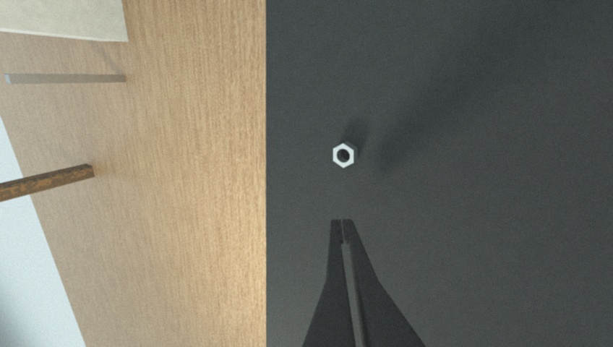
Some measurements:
How far ahead of the fingertips is the spot at pixel [374, 71], measured along the gripper's pointing direction, in centimeters? Tell me briefly.
Estimated 3.0 cm.
What about the spot at pixel [277, 230], within 5.3 cm of the jaw tips?
No
How much approach distance remains between the fingertips and the nut, in centimeters? Tell me briefly.
Roughly 2.3 cm ahead of the tips.
lateral delta fingertips to the spot at pixel [377, 41]
(in centimeters) Answer in a sentence.
It's 1.5 cm right.
How far away along the pointing direction is the spot at pixel [377, 41] from the gripper fingertips, in centimeters? Tell me briefly.
Around 3.3 cm forward.
Lateral offset, tool tip to the spot at pixel [374, 71], in centimeters? Tell me briefly.
Looks like 1.5 cm right.
